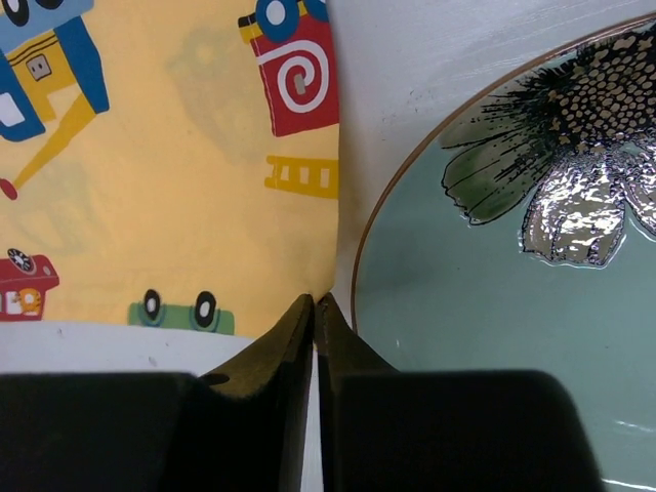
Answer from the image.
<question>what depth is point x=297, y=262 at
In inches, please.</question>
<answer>7.1 inches.</answer>
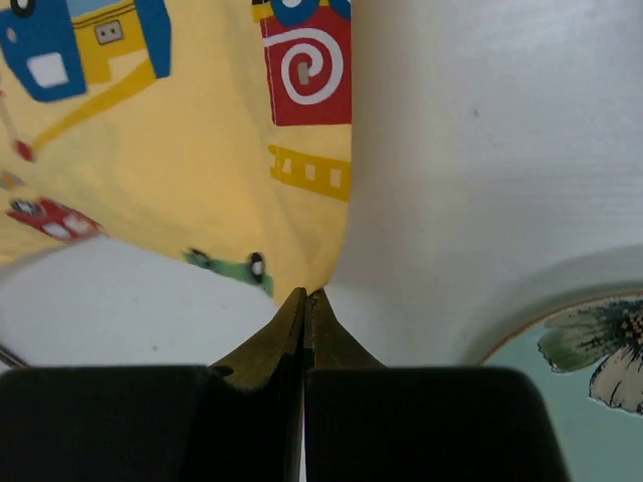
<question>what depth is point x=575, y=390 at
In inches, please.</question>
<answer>7.8 inches.</answer>
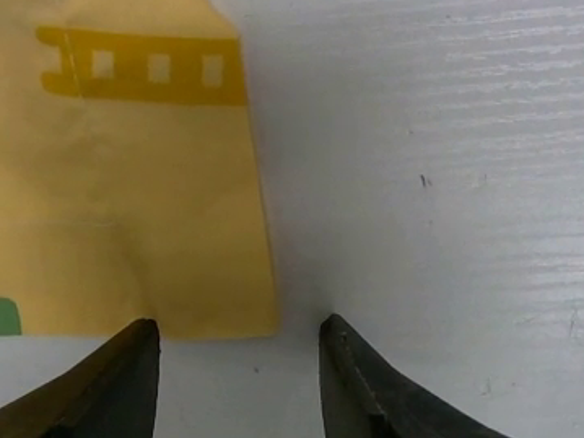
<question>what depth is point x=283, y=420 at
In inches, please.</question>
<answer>6.2 inches.</answer>
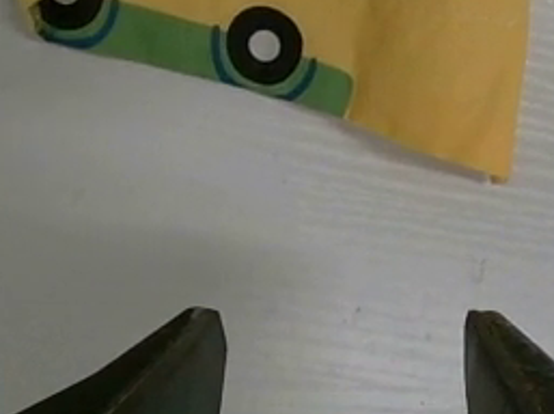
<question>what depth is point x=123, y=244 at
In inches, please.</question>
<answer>8.3 inches.</answer>
